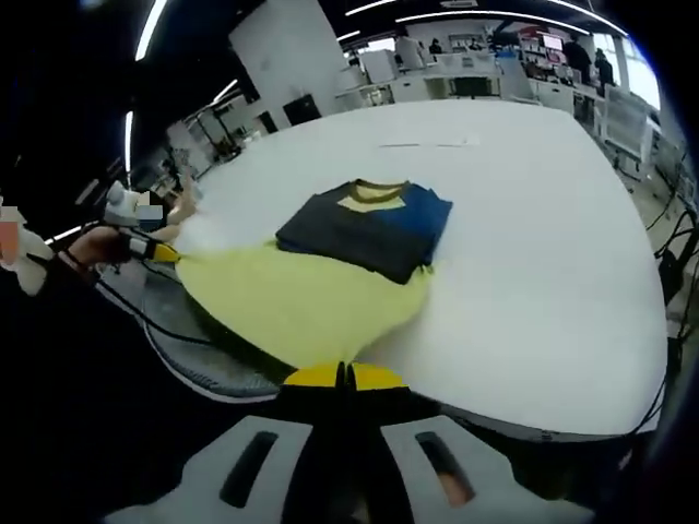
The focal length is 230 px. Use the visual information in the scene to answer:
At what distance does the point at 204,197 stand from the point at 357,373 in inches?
54.04

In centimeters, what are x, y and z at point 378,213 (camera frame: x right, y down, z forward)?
(5.9, -8.9, 41.6)

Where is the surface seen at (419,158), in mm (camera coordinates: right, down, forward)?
(183, -256, 515)

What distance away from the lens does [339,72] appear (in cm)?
208.8

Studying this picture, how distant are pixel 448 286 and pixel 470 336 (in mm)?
75

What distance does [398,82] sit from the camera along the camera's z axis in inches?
72.97

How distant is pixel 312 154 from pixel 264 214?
35.6 centimetres

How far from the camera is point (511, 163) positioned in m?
0.389

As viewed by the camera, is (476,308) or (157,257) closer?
(476,308)

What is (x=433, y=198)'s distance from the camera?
387 millimetres

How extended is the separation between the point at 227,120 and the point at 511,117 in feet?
19.732

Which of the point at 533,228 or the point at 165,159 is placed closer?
the point at 533,228

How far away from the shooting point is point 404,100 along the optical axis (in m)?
1.995

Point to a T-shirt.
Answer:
[350, 257]

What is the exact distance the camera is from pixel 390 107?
0.976 m

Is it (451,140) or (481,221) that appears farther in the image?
(451,140)

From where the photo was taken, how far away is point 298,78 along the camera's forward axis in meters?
2.318

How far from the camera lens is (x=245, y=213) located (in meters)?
0.668
